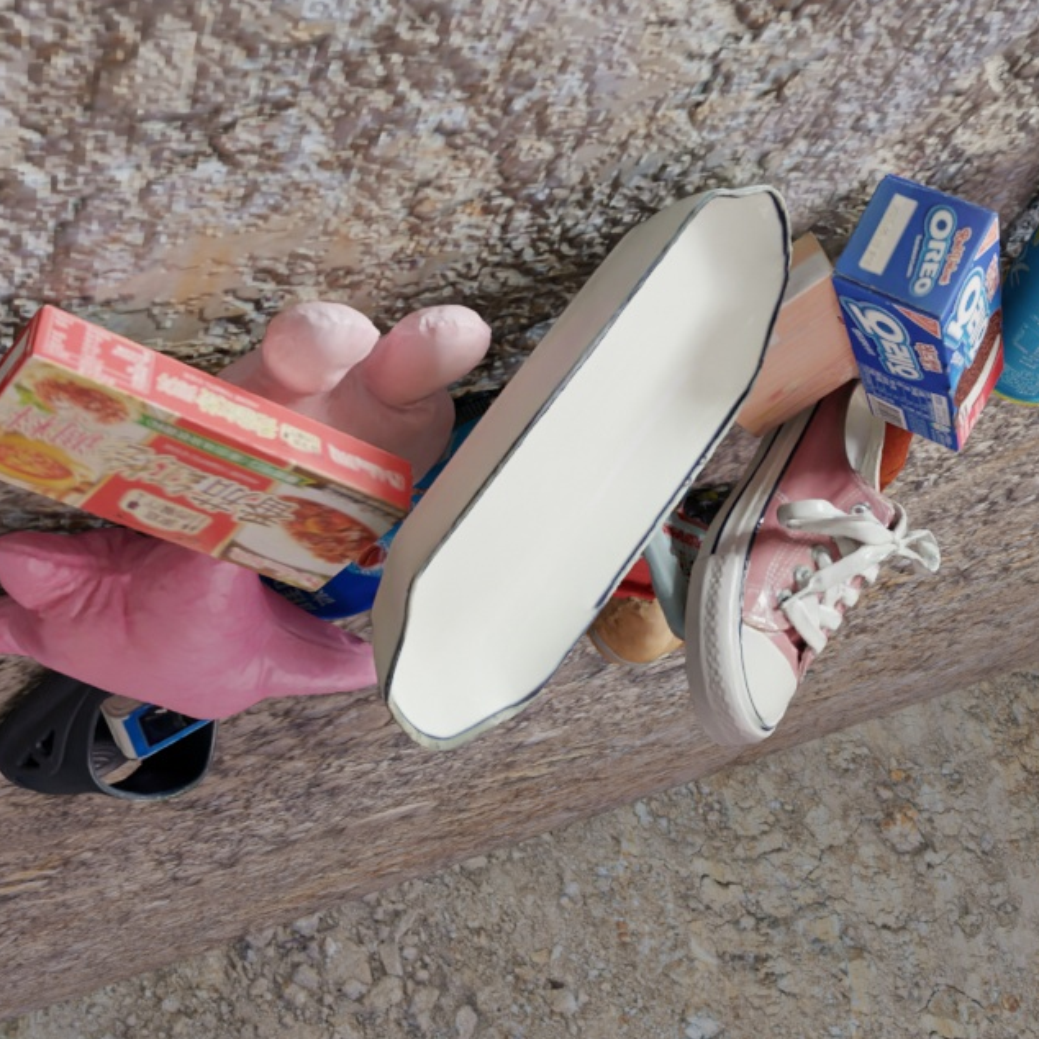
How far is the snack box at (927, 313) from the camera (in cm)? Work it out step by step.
Opposite edges: (918, 183), (918, 436)
Actual size across the line of sight: about 12.4 cm
Apparent size = 436 - 183 = 253 px
Focal length: about 1500 px
Distance from the camera = focal length * actual size / apparent size = 1500 * 12.4 / 253 = 73.5 cm
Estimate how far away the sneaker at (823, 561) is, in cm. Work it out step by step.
Opposite edges: (858, 384), (723, 742)
Actual size across the line of sight: about 20.7 cm
Apparent size = sqrt((858 - 723)^2 + (742 - 384)^2) = 383 px
Distance from the camera = focal length * actual size / apparent size = 1500 * 20.7 / 383 = 81.1 cm
